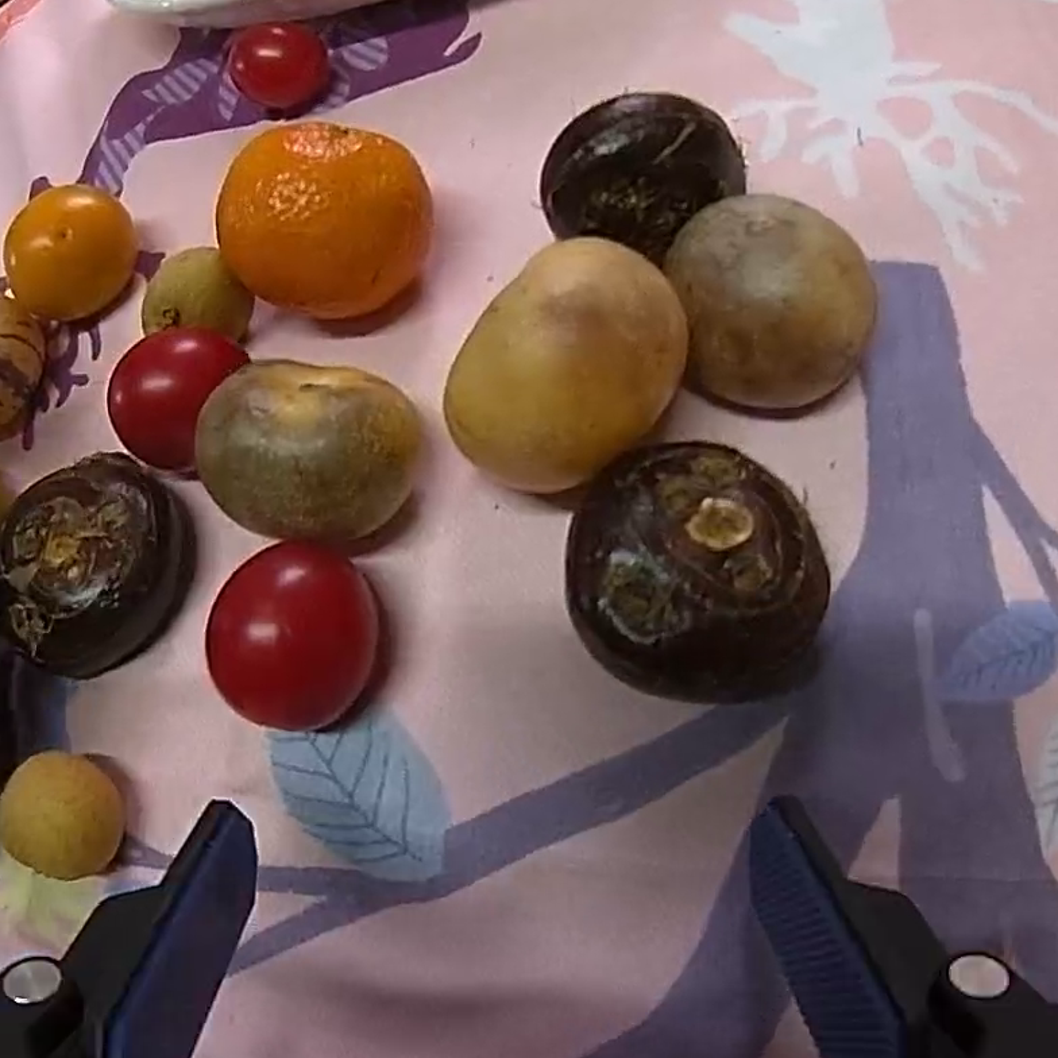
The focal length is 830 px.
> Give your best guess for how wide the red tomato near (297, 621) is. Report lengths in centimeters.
Approx. 2.9 cm.
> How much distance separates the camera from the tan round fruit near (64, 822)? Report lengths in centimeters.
Approx. 13.5 cm.
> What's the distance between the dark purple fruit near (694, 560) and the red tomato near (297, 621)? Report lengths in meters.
Approx. 0.064 m.
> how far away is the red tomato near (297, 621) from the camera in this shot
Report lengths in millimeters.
Approx. 132 mm.
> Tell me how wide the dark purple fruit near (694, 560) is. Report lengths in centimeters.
Approx. 4.1 cm.
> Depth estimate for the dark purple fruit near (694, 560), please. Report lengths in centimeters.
Approx. 12.1 cm.
